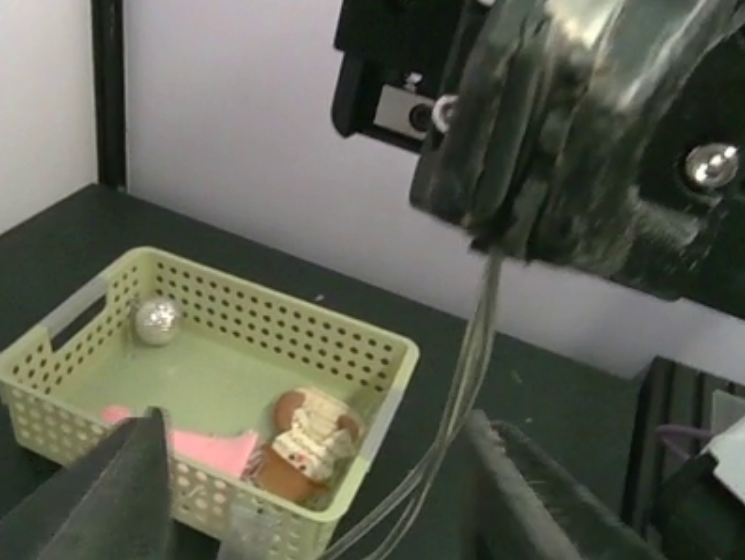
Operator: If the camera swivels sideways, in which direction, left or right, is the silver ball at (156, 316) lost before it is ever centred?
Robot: right
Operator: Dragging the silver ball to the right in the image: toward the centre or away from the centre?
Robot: toward the centre
